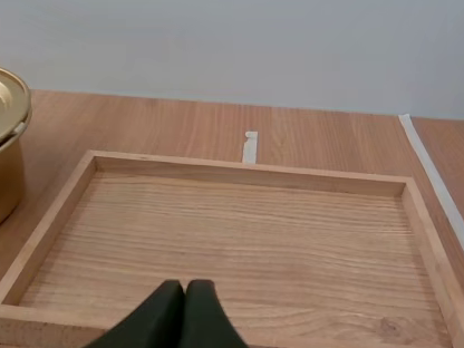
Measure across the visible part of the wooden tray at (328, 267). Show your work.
Physical size: about 25.7 cm
Edges: (25, 245), (459, 287)
Size in the image = sqrt((459 - 25)^2 + (287 - 245)^2) = 436 px
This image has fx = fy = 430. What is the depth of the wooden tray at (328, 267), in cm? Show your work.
Distance from the camera = focal length * physical size / size in the image = 430 * 25.7 / 436 = 25.3 cm
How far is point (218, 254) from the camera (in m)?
0.28
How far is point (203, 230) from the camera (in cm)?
29.9
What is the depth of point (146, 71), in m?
0.46
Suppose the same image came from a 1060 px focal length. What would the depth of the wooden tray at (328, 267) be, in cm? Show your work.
Distance from the camera = focal length * physical size / size in the image = 1060 * 25.7 / 436 = 62.5 cm
